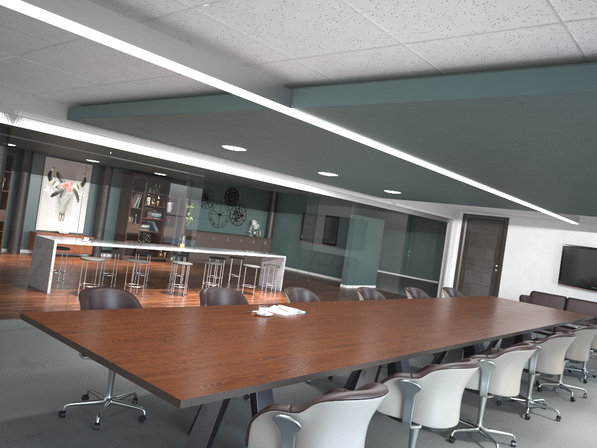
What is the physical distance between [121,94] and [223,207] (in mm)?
10204

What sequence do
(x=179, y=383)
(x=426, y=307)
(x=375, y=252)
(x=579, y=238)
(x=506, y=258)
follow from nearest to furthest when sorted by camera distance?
(x=179, y=383) < (x=426, y=307) < (x=375, y=252) < (x=579, y=238) < (x=506, y=258)

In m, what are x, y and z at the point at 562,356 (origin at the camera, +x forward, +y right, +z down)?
(4.44, 2.26, 1.14)

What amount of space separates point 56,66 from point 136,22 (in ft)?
5.28

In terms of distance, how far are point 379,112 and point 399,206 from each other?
23.9ft

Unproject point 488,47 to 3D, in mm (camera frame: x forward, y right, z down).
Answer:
(2134, 783, -728)

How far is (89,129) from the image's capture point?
16.8 ft

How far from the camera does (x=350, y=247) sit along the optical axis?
892cm

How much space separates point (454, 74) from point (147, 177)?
4163 mm

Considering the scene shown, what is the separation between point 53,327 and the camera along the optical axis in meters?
2.47

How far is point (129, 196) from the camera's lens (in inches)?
222

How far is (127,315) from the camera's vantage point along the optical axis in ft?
9.65

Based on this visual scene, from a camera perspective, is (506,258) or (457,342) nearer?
(457,342)

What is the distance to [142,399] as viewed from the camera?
359 centimetres

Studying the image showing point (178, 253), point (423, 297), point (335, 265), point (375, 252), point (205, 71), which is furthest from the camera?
point (375, 252)

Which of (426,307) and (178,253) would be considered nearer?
(426,307)

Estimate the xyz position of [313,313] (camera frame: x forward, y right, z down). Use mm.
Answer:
(3920, 117, 679)

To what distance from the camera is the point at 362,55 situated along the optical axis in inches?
96.0

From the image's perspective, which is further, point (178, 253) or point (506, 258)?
point (506, 258)

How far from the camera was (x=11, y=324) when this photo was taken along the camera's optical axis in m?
4.85

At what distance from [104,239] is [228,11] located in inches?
154

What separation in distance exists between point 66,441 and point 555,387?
195 inches

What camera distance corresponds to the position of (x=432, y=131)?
3.14 meters
